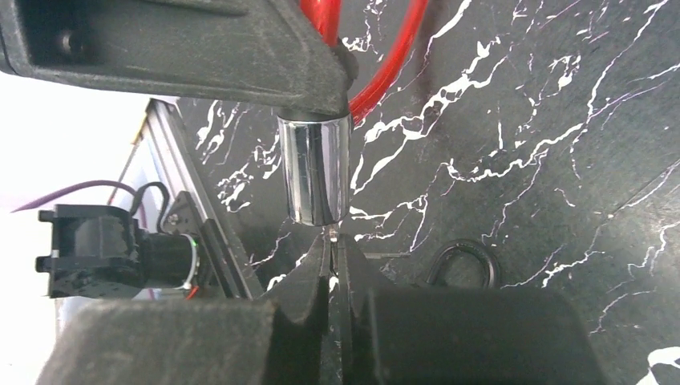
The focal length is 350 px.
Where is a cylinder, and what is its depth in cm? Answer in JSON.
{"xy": [315, 140], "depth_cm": 11.3}
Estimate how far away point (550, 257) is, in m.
0.19
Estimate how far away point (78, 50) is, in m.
0.09
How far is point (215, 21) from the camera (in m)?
0.09
